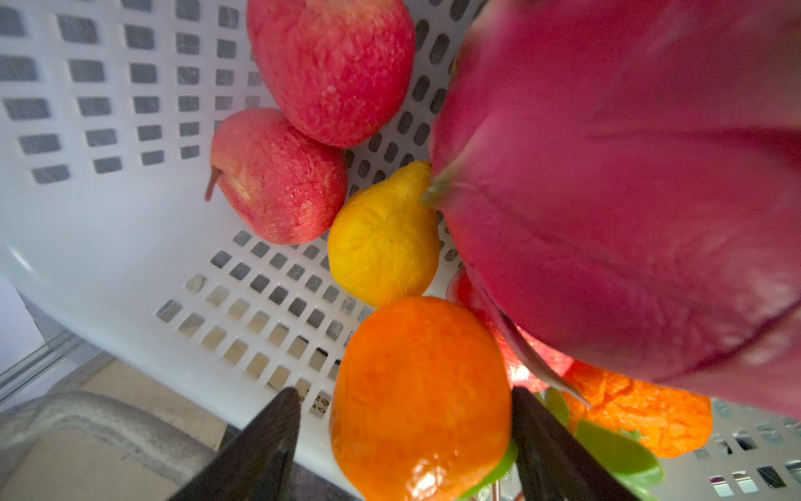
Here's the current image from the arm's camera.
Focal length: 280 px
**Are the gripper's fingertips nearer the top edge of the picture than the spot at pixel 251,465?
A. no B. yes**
B.

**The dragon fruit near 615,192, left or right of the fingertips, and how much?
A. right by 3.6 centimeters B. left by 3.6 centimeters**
A.

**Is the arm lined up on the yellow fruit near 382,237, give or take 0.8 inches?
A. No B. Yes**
A.

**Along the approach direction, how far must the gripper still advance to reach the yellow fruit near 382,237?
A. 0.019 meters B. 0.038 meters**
B.

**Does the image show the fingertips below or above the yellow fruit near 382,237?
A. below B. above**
A.

